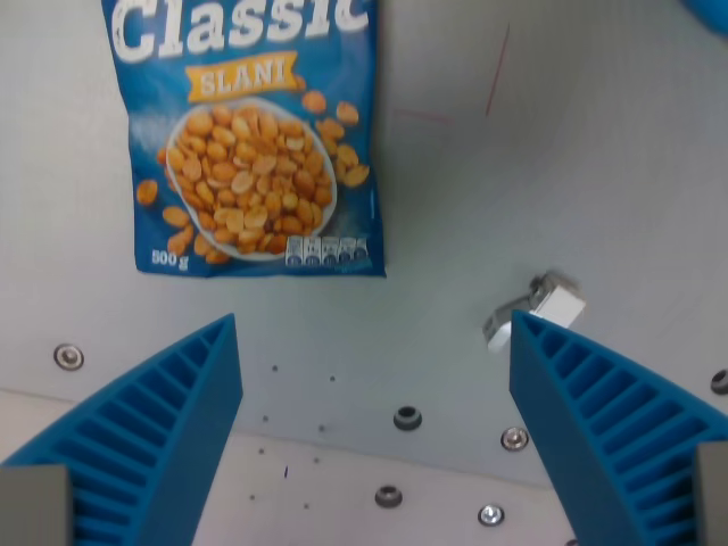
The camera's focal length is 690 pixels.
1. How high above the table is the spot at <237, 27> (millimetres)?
33
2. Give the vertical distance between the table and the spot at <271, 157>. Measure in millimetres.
30
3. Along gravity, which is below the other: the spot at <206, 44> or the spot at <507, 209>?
spot at <507, 209>
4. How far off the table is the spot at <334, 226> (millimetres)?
26
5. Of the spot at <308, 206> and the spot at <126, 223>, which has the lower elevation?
spot at <126, 223>
